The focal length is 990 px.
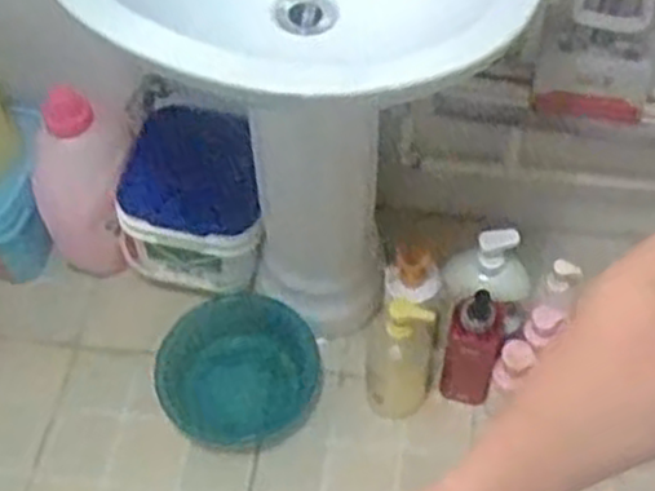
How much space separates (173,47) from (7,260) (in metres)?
0.79

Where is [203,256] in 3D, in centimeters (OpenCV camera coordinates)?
(-17.2, 1.4, 143.1)

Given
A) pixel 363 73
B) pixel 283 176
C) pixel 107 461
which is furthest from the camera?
pixel 107 461

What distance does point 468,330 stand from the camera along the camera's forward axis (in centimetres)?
129.2

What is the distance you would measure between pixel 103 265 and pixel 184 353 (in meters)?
0.20

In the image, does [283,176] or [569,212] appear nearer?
[283,176]

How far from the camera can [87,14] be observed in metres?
0.80

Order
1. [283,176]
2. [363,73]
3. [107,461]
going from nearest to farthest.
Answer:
[363,73]
[283,176]
[107,461]

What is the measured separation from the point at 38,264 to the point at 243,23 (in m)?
0.64

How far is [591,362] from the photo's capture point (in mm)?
478

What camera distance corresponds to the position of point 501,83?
121.6 centimetres

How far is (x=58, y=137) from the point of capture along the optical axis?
1354 mm

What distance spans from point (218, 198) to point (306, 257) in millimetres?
141

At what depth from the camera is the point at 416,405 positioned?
1.45 metres

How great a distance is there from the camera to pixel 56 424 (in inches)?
56.17

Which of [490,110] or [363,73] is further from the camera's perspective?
[490,110]

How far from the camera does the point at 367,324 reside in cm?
145.4

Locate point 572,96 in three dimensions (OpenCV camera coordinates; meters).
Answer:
(0.312, -0.190, 1.233)

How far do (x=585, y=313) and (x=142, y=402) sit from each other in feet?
3.48

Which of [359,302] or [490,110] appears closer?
[490,110]

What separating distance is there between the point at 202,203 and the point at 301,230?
144 mm

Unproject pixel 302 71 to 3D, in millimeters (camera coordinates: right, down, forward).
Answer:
(-19, -139, 793)

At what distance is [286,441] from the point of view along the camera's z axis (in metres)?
1.42
